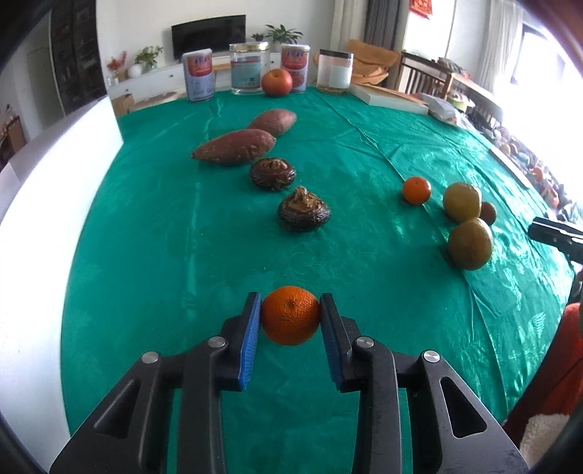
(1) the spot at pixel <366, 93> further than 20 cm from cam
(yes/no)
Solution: Yes.
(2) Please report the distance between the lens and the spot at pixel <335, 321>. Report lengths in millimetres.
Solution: Roughly 91 mm.
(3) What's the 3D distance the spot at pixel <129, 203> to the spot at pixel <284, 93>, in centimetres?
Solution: Roughly 36.7 cm.
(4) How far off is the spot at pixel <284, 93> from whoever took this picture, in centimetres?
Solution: Roughly 39.3 cm.
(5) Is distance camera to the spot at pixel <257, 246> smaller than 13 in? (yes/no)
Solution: Yes.
